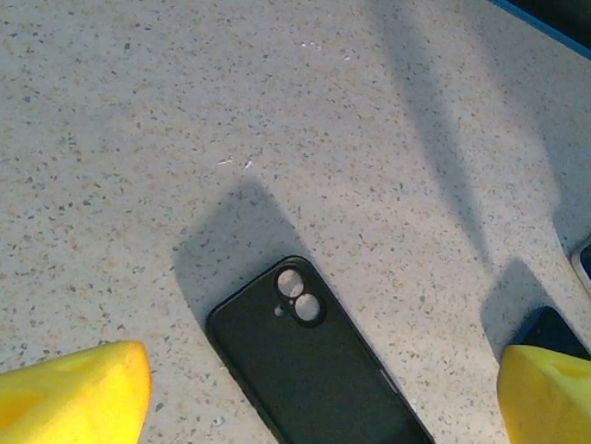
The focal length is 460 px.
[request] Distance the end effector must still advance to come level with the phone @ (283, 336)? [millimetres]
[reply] 134mm.
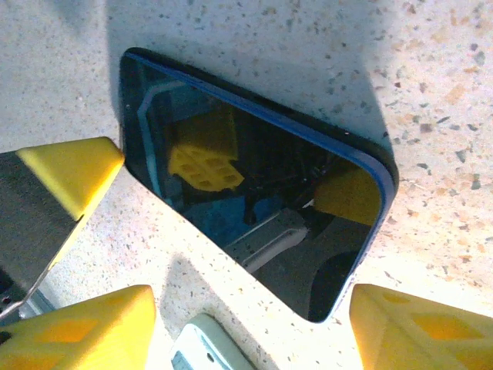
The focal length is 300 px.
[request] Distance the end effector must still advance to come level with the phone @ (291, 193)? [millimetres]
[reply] 35mm.
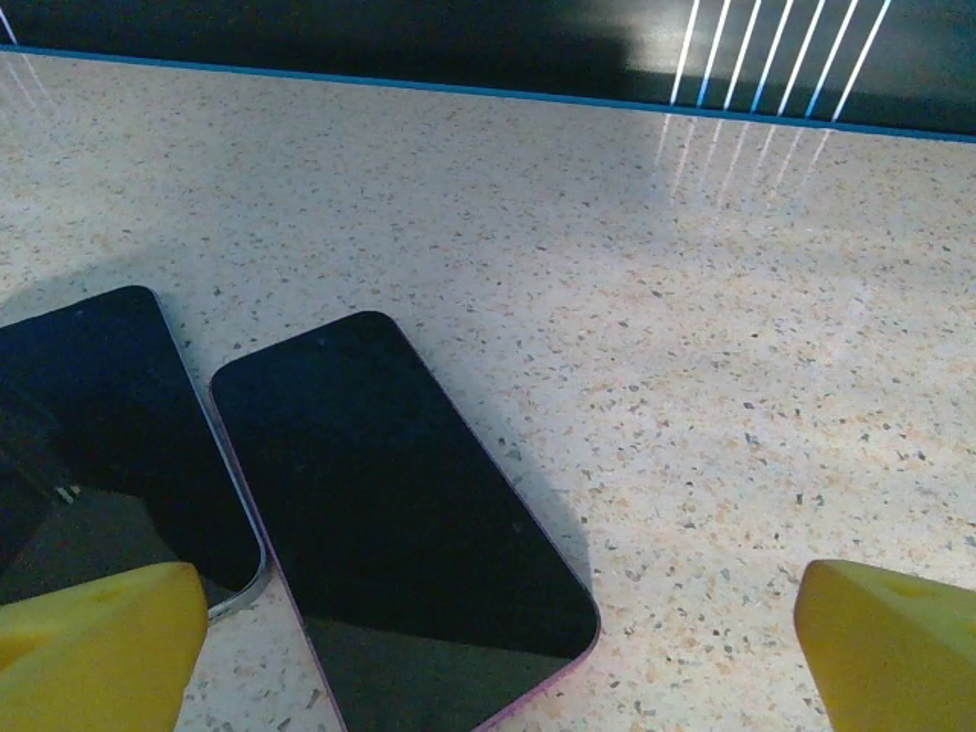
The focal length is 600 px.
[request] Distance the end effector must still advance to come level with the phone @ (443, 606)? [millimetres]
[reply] 48mm.
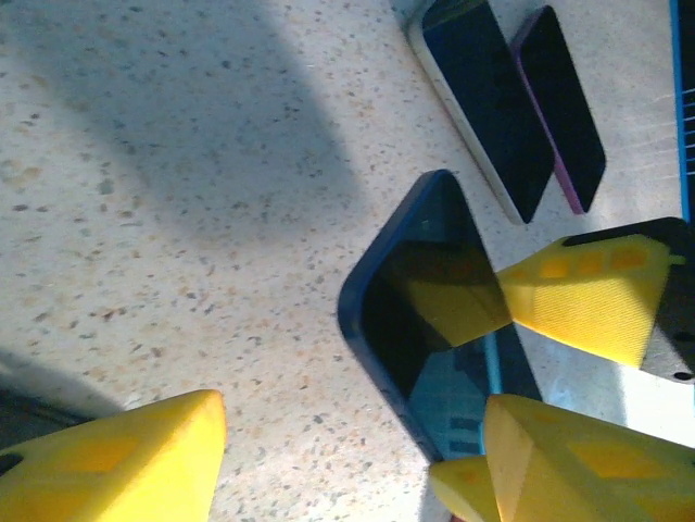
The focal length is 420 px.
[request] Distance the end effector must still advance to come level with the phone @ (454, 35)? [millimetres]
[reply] 187mm.
